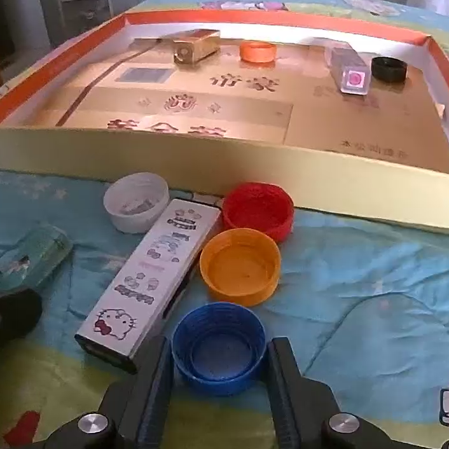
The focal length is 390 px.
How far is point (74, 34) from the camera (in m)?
1.829
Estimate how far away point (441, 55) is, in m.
0.250
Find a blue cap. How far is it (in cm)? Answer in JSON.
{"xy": [221, 340], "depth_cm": 12.6}
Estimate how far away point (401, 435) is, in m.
0.107
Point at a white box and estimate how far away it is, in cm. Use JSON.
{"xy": [132, 309], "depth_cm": 13.6}
